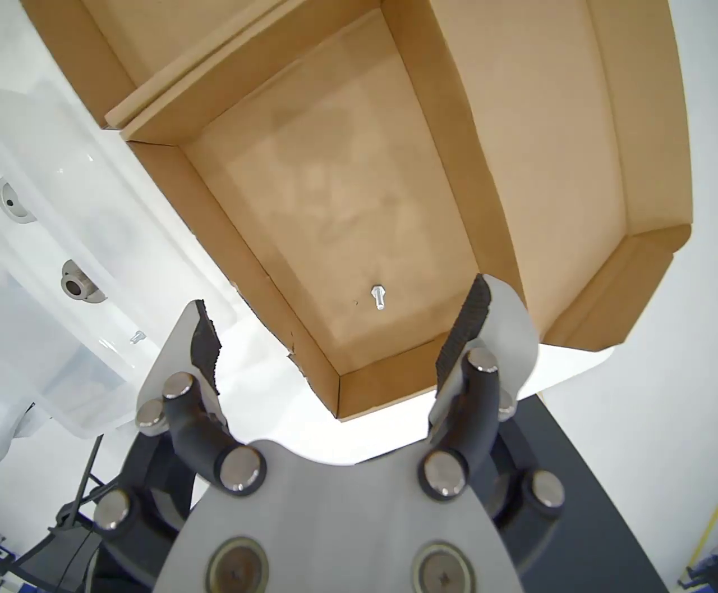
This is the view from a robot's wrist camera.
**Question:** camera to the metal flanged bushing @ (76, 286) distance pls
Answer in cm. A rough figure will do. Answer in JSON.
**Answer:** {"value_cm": 28}

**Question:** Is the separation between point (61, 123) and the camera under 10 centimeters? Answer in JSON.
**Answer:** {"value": false}

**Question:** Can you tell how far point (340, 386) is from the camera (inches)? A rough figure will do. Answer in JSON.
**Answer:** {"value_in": 13}

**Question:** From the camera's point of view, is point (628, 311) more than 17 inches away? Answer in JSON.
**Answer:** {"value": false}

